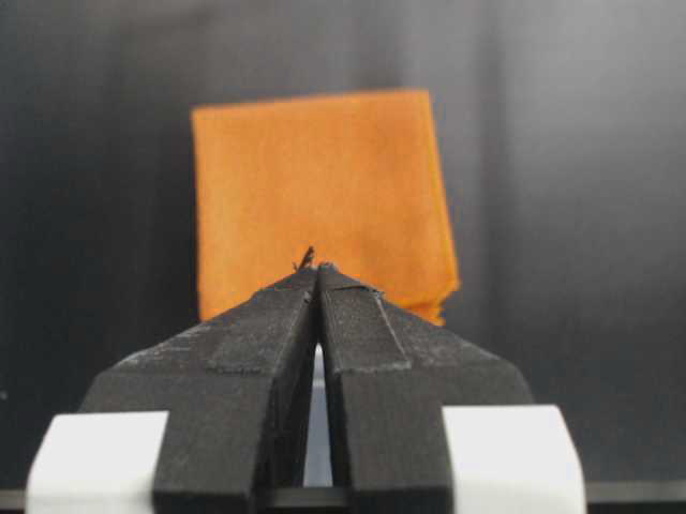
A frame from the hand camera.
(1) Can you tell how far pixel 413,51 is from the camera (centimeters)? A rough figure will do.
Solution: 45
(2) What's the straight distance from pixel 138,276 over to pixel 491,119 (centimeters)? A rough figure will do.
Solution: 24
(3) Find the towel and give the pixel. (Use "n/a" if it's out of view.)
Solution: 316,182
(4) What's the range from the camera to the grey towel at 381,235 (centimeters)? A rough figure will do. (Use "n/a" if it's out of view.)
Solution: n/a
